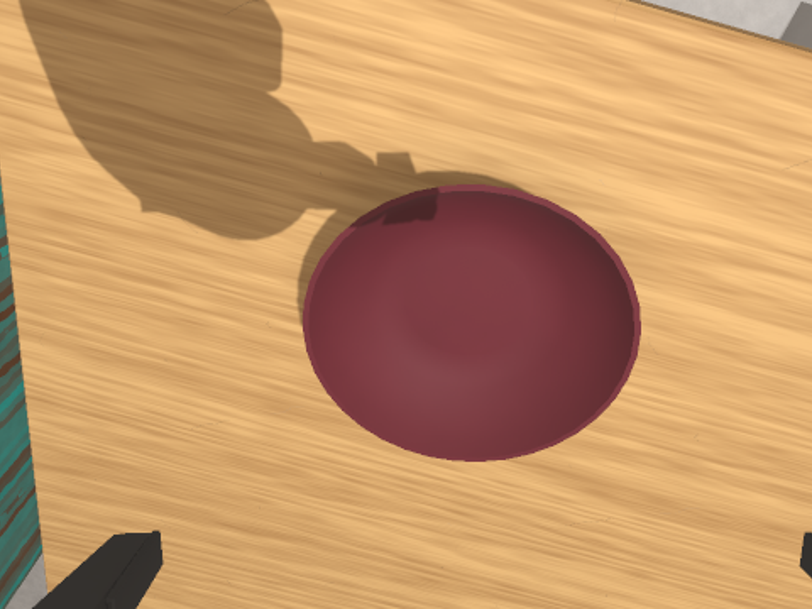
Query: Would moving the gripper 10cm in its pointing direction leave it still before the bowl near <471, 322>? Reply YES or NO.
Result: YES.
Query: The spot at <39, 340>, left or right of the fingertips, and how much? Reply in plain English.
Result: My estimate is 23.7cm left.
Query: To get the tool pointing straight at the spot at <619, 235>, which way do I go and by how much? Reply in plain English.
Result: 9.6cm right and 1.8cm up, then it's aligned.
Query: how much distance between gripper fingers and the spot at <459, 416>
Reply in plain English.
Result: My estimate: 27.6cm.
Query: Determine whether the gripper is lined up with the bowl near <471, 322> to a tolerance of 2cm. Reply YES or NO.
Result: NO.
